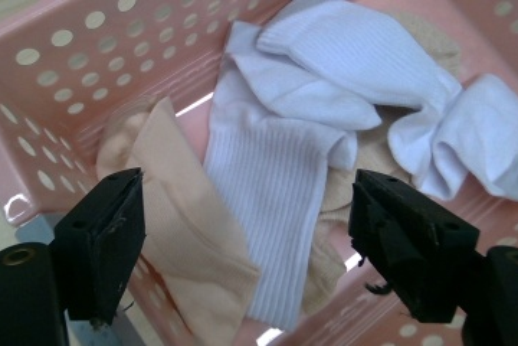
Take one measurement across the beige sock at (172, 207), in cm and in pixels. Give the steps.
Real span ≈ 12.5 cm
Opposite edges: (122, 116), (239, 325)
Span in pixels = √((239 − 122)² + (325 − 116)²) = 240 px
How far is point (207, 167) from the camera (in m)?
0.183
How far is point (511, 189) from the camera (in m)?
0.180
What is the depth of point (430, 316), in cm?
7.0
